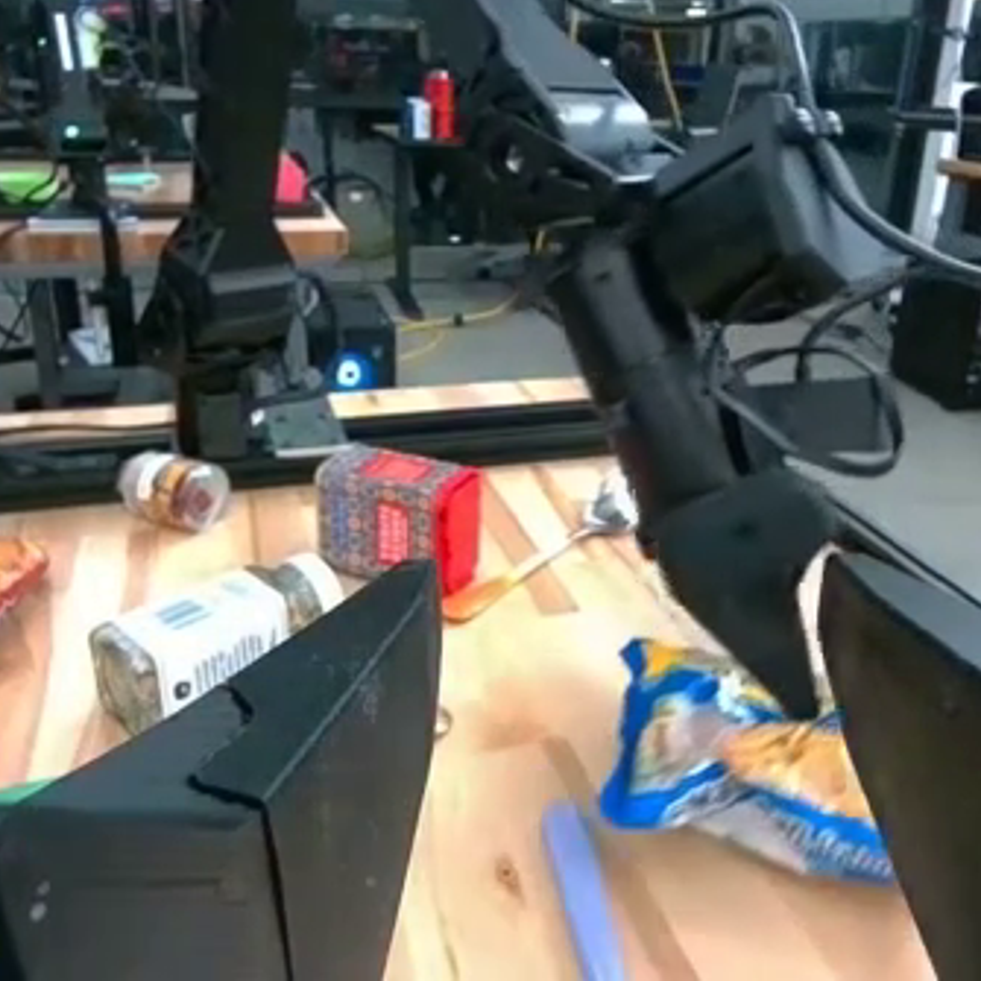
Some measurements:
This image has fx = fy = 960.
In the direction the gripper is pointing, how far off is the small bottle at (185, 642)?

around 256 mm

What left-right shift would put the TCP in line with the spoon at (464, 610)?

left 64 mm

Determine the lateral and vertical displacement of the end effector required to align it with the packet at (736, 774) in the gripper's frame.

right 57 mm, down 192 mm

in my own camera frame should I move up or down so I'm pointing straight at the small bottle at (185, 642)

down

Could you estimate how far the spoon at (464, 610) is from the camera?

around 515 mm

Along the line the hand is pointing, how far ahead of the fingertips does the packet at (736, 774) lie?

around 205 mm

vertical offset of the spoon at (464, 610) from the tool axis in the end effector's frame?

down 207 mm

